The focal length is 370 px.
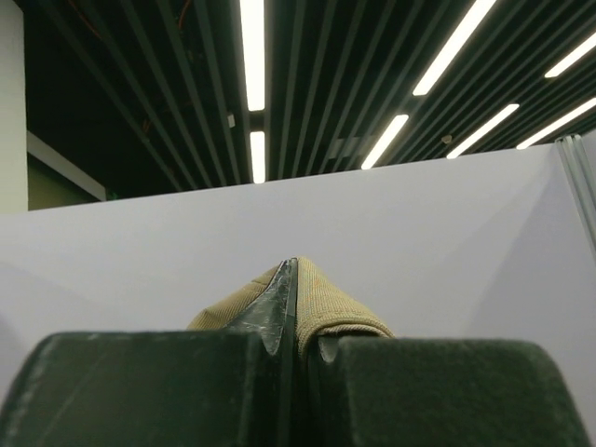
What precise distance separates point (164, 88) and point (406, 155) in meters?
2.617

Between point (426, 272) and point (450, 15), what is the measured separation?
2.279 m

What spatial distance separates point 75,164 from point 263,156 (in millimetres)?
1536

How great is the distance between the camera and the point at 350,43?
2.283m

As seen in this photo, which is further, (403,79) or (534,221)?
(403,79)

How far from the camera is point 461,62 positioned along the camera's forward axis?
2.747 metres

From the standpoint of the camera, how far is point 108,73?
6.882 feet

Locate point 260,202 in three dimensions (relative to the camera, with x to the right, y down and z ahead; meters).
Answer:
(-0.083, -0.046, 0.698)

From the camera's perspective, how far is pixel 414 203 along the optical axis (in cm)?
72.7

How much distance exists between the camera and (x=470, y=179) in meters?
0.752

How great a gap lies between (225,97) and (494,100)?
2.402 meters

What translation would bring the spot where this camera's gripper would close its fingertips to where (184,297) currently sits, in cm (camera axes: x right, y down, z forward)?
(-20.9, 10.6, 49.2)

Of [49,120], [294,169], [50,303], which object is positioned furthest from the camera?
[294,169]

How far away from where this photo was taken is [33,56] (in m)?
1.878

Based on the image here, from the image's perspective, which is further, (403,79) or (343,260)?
(403,79)

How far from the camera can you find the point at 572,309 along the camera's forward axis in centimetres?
70.5

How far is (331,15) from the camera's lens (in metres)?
2.017

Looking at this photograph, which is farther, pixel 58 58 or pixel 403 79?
pixel 403 79

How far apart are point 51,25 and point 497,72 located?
9.797ft

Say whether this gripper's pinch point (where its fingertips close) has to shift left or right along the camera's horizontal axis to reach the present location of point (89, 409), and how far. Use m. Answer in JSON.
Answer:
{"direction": "left", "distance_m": 0.017}

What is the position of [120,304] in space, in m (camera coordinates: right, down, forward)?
(-0.318, 0.136, 0.626)

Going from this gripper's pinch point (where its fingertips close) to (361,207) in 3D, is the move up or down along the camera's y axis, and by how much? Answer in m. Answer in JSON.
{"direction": "up", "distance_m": 0.057}

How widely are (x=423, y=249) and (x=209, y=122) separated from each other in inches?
97.99

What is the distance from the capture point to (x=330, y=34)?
2.255m

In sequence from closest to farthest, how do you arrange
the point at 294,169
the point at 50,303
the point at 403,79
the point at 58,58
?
the point at 50,303 < the point at 58,58 < the point at 403,79 < the point at 294,169

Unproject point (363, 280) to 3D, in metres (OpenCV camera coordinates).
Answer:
(0.112, 0.101, 0.681)

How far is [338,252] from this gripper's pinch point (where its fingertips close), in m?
0.544
